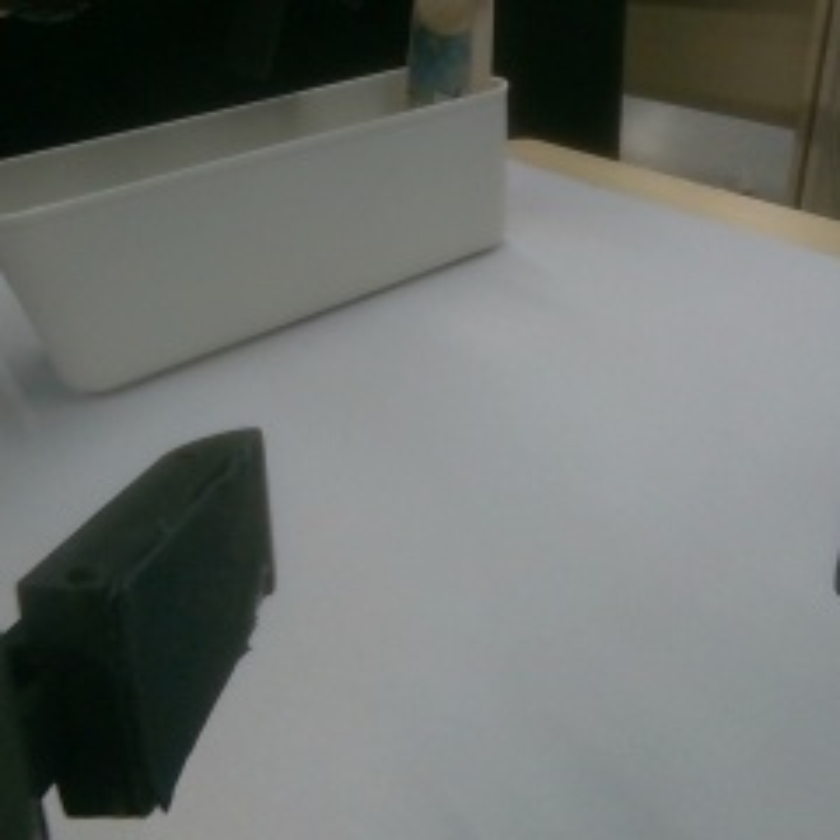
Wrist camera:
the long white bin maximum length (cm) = 25
